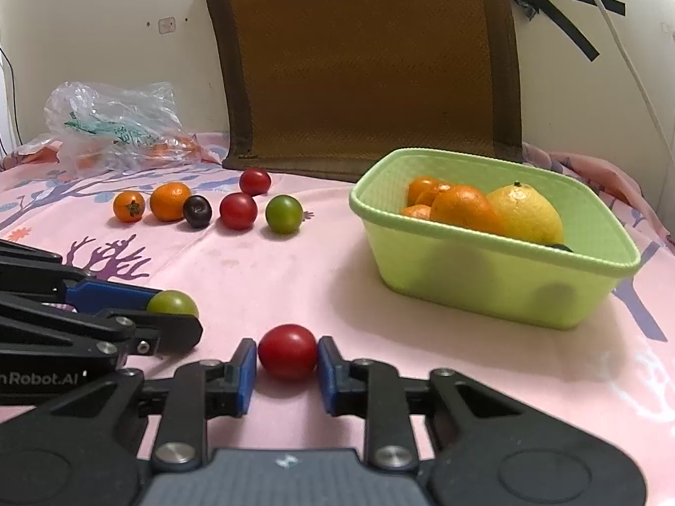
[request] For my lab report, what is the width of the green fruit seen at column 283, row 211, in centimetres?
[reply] Just about 2.9 centimeters.
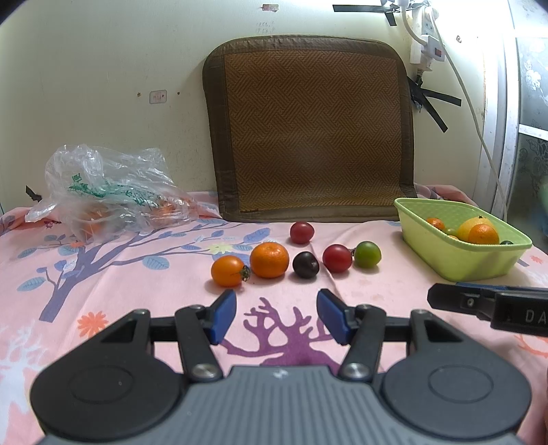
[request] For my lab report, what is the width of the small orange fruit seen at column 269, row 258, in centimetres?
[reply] Just about 3.8 centimeters.
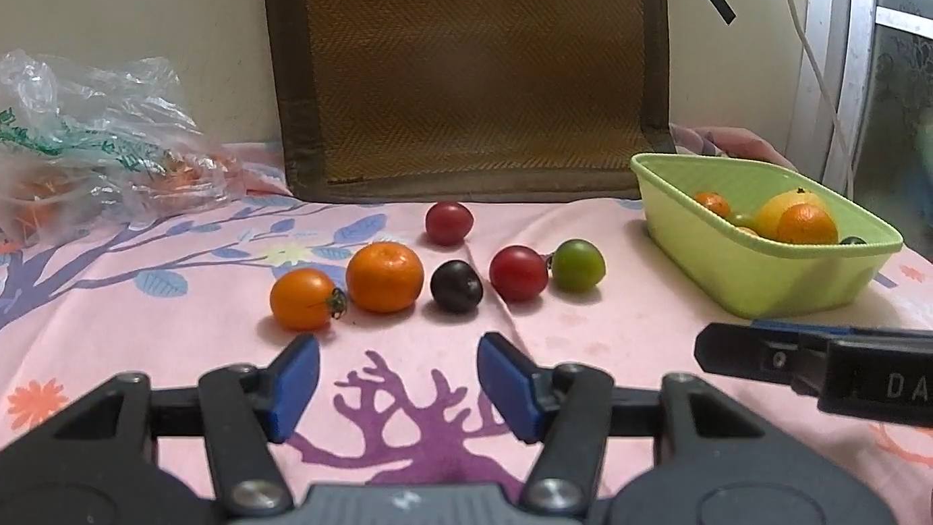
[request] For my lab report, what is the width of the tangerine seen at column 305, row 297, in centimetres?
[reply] Just about 3.3 centimeters.
